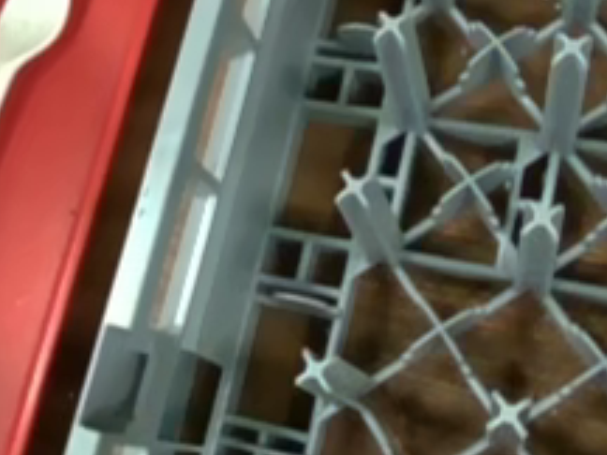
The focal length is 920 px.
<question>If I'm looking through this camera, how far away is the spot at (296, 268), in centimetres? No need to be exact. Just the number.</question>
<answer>35</answer>
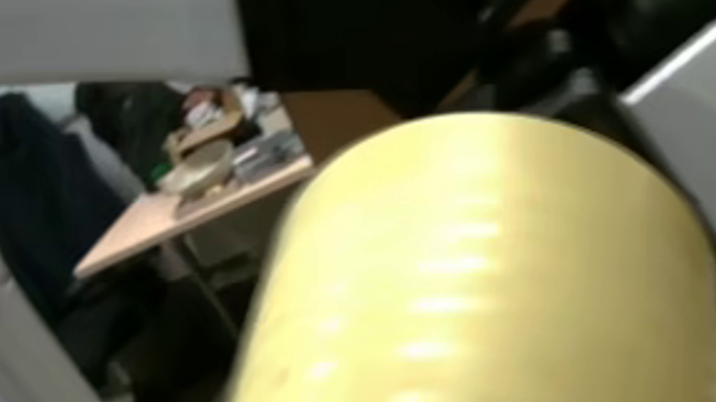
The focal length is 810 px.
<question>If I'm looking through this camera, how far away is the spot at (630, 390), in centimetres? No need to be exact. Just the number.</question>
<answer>8</answer>
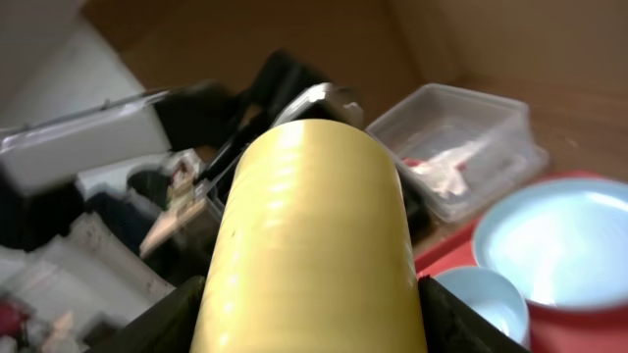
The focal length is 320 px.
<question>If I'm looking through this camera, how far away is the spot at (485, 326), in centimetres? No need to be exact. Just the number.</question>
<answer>6</answer>
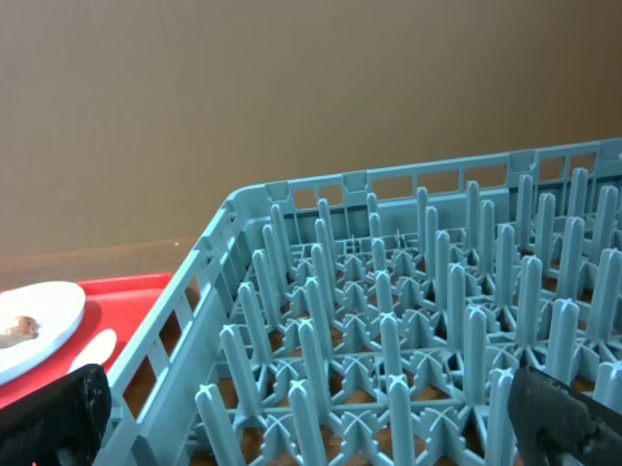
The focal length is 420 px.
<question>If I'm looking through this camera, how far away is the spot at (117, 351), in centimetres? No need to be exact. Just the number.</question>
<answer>42</answer>
